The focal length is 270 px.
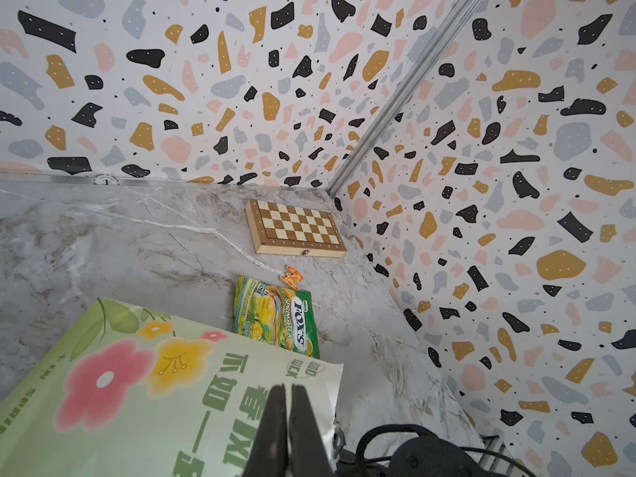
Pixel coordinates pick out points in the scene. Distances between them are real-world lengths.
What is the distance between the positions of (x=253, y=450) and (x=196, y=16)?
19.77 inches

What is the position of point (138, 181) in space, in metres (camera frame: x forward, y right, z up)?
(0.500, -0.355, 0.104)

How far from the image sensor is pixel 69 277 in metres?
0.34

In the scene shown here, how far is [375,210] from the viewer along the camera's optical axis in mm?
820

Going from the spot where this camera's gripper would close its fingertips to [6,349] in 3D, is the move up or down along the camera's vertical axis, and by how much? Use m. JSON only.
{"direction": "down", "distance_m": 0.060}

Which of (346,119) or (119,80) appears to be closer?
(119,80)

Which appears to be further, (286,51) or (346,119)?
(346,119)

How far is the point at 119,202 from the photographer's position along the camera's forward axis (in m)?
0.44

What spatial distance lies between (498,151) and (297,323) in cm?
54.3

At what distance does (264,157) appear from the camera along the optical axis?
0.66m

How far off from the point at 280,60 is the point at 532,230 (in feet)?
1.92

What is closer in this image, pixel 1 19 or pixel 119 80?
pixel 1 19

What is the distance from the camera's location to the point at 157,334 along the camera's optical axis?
23.8 cm

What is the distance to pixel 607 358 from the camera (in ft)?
1.73

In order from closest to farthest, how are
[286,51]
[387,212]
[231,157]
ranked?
[286,51] < [231,157] < [387,212]

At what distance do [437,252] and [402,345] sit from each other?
237 mm

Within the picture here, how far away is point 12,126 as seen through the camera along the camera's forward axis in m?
0.35

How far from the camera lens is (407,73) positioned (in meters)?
0.70

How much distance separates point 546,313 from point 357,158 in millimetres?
556

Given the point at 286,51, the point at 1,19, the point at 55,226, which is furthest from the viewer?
the point at 286,51

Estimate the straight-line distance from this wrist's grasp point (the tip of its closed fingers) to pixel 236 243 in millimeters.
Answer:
472

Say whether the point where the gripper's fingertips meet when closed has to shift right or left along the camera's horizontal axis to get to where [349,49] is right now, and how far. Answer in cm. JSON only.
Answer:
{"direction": "right", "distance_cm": 6.9}

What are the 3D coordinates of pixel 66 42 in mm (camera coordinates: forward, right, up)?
(329, -327, 237)

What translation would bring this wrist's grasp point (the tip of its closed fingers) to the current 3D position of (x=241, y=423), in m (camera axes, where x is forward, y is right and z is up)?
(0.086, -0.044, -0.065)

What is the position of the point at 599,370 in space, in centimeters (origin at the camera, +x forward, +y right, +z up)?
(53.5, 51.2, -22.7)

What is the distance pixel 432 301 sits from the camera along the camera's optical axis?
0.72 m

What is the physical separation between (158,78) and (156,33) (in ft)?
0.19
